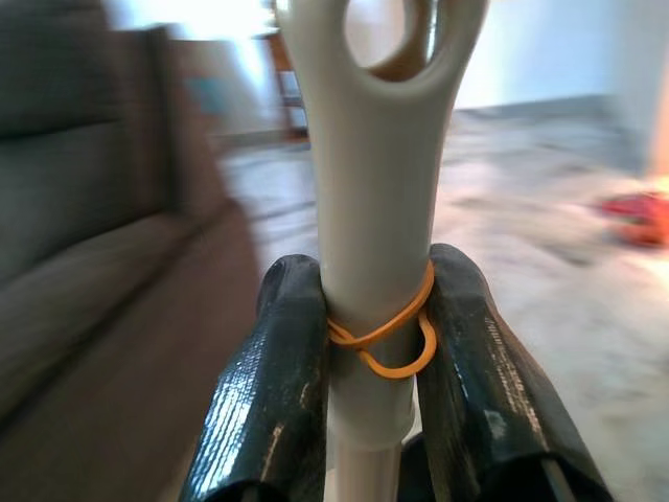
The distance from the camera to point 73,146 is 74.2 cm.
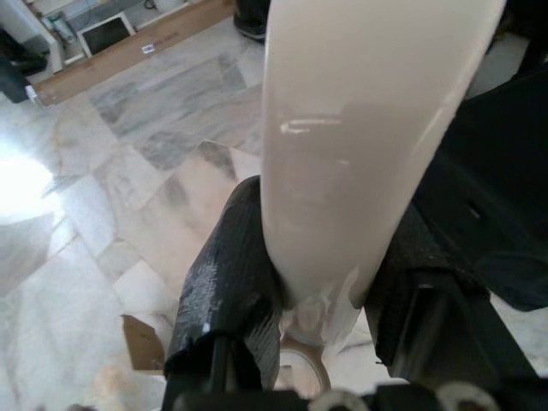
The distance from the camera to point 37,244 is 107.0 cm.
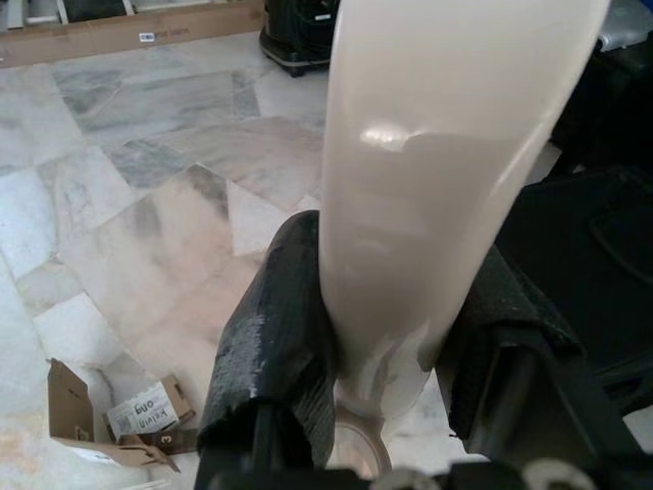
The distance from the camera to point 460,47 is 8.1 cm.
